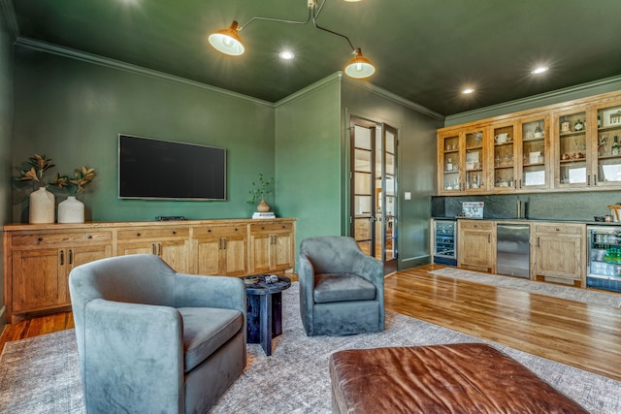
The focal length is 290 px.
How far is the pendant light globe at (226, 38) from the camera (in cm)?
231.2
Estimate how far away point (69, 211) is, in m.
3.233
